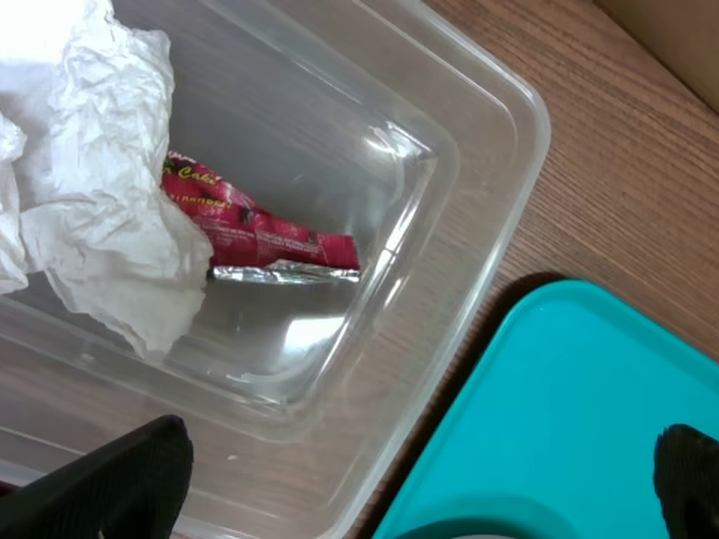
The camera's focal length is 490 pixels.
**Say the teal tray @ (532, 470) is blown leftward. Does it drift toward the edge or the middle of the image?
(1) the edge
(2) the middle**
2

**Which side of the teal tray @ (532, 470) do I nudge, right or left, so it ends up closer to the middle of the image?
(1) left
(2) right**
2

